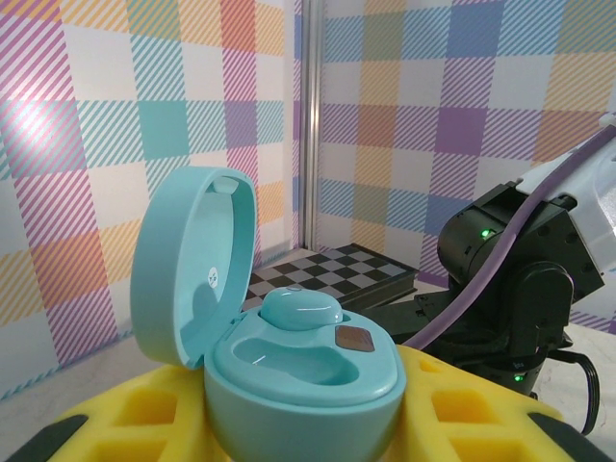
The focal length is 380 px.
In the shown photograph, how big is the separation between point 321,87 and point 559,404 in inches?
29.07

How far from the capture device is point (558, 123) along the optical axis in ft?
2.101

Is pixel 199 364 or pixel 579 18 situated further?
pixel 579 18

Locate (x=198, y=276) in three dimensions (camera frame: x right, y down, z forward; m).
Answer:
(-0.023, 0.010, 0.085)

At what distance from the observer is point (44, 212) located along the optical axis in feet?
1.567

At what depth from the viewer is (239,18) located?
26.67 inches

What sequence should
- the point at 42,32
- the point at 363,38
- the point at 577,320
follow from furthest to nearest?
the point at 363,38, the point at 577,320, the point at 42,32

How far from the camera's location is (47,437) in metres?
0.054

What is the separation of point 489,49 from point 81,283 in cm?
77.4

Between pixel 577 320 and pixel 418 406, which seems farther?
pixel 577 320

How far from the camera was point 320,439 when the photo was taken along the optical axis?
5.7cm

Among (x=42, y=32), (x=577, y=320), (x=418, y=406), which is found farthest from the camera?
(x=577, y=320)

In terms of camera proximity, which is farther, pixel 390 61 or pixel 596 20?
pixel 390 61

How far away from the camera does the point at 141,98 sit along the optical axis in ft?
1.827

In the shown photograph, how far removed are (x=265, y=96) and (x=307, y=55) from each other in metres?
0.159

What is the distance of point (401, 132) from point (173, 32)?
1.557 ft

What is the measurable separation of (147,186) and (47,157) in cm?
14.7

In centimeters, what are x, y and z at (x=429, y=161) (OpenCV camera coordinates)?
(26.3, -14.7, 78.1)

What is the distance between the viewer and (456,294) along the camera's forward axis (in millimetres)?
268

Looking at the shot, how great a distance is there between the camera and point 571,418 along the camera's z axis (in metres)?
0.438

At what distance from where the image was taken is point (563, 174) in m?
0.216

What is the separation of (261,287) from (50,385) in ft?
1.049

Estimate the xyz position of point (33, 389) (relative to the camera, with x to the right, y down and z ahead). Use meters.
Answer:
(-0.340, 0.198, 0.472)
